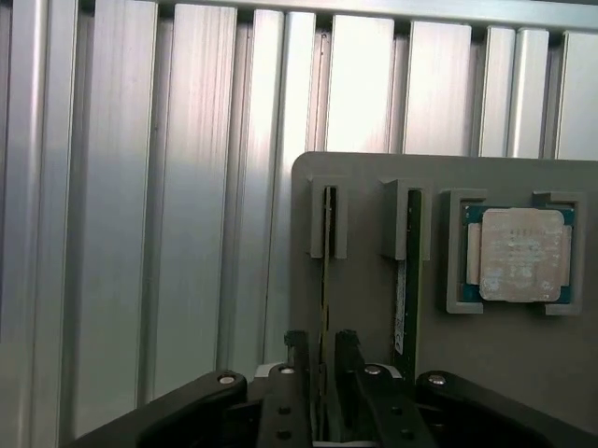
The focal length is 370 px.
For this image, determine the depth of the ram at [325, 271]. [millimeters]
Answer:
156
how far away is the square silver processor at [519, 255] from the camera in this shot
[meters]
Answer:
0.168
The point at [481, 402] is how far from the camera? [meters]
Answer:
0.087
